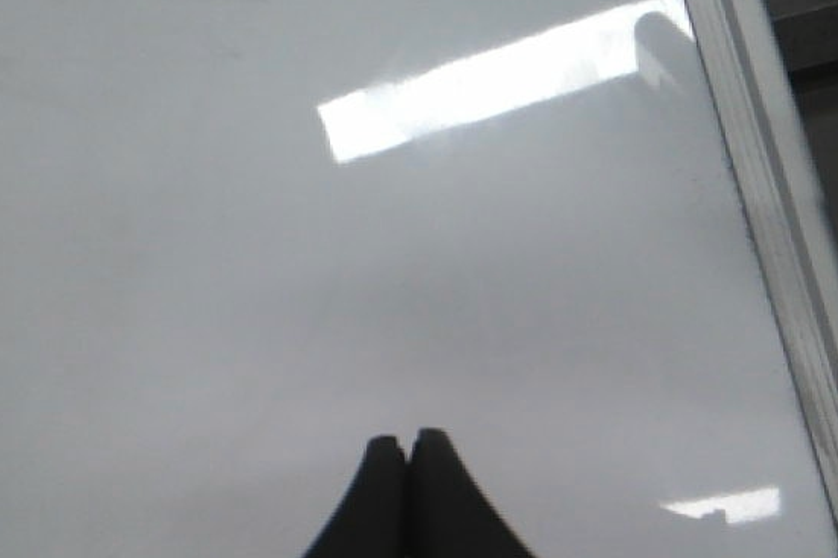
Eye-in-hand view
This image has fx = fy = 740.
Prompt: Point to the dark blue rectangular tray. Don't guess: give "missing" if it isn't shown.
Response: missing

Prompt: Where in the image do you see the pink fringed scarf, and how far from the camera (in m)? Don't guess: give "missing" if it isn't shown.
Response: missing

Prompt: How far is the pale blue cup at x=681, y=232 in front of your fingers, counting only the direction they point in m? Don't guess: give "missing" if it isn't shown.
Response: missing

